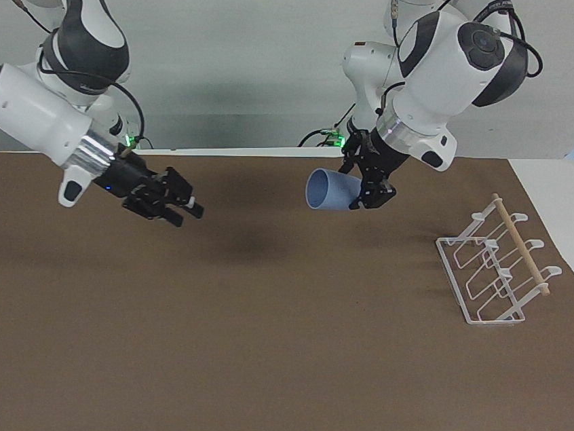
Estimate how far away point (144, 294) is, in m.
0.97
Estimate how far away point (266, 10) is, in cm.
152.0
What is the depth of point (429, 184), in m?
1.19
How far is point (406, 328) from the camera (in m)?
0.93
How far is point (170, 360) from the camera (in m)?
0.88
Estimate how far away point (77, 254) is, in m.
1.03
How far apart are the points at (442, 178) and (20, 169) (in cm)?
120.6
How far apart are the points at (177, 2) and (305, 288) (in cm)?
113.9
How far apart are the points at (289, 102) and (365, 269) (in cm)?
107.8
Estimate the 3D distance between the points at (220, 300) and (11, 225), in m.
0.58
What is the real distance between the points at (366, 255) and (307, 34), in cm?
99.8
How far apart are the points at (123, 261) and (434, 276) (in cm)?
75.7
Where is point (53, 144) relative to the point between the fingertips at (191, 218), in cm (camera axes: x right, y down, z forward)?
-17.6, -9.6, -16.0
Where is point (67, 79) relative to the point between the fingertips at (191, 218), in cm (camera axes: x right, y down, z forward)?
-15.9, -18.7, -15.4
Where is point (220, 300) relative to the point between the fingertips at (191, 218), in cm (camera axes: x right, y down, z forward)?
4.5, 17.9, 23.0
